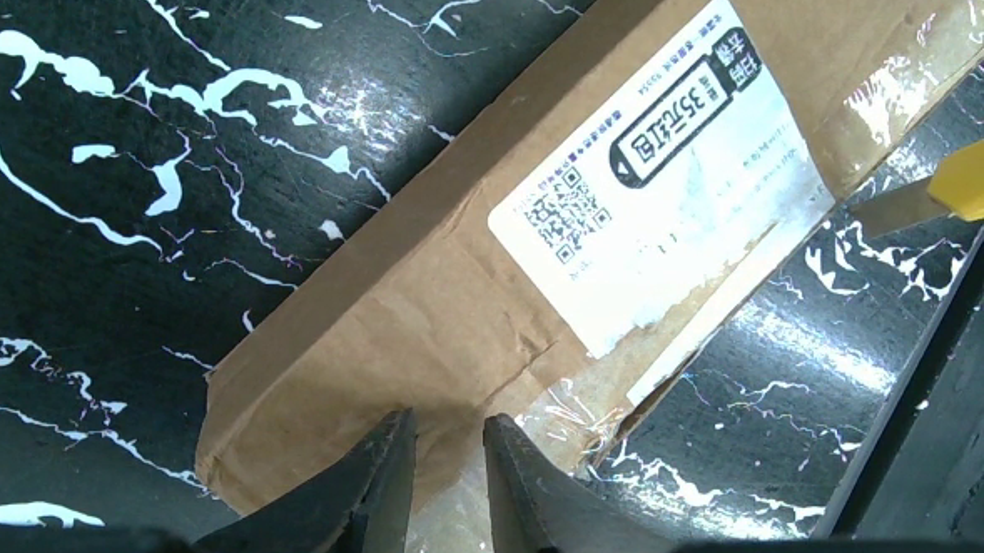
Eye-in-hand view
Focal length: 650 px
Compared with the jaws, the blade at (907, 204) is off to the right.
The estimated depth of the yellow utility knife at (953, 191) from the camera is 14.2 cm.
Along the gripper's pointing direction, the white label at (659, 194) lies ahead of the fingertips by 4.3 cm.
The lateral move that lines the hand up with the yellow utility knife at (953, 191) is 11.2 cm right.
The gap between the jaw tips and the box at (446, 313) is about 2.6 cm.
